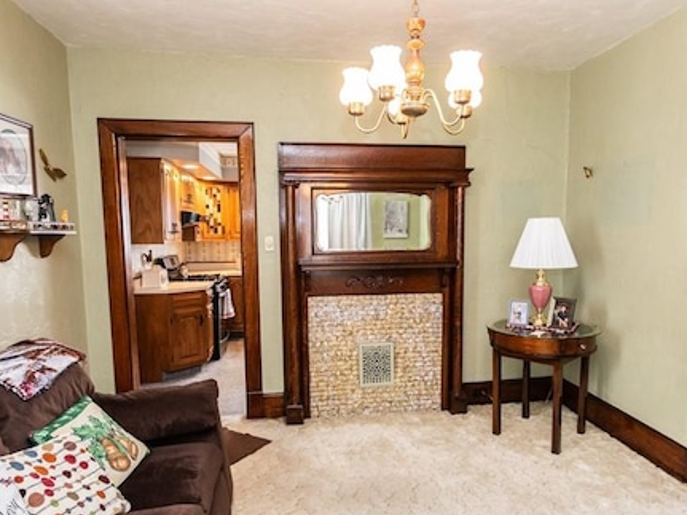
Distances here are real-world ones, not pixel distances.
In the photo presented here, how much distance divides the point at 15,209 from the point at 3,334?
600 mm

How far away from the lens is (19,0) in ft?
9.03

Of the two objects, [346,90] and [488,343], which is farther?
[488,343]

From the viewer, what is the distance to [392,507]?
96.6 inches

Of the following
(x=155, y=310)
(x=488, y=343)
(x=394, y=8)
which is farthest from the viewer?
(x=155, y=310)

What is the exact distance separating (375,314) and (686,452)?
2.09m

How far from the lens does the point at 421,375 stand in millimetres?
3803

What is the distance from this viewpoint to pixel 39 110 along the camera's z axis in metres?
3.01

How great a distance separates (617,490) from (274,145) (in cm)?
301

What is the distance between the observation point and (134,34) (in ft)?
10.5

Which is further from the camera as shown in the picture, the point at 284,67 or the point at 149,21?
the point at 284,67

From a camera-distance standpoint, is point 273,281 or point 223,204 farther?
point 223,204

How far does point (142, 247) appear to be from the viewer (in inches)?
219

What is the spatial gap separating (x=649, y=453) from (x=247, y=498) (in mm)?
2351

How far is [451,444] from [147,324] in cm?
294

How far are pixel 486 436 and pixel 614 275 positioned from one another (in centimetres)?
138

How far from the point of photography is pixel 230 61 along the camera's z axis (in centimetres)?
358

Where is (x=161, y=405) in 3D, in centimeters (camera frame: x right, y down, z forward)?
(-84, 69, 234)

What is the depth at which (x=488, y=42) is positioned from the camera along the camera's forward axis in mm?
3264

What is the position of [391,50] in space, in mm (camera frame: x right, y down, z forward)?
(176, -740, 1848)

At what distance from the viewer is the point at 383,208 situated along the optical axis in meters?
3.78

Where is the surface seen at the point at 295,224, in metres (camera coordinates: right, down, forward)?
(-0.33, -0.23, 3.61)

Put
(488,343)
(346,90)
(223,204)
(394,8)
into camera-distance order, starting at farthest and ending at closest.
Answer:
(223,204) → (488,343) → (394,8) → (346,90)
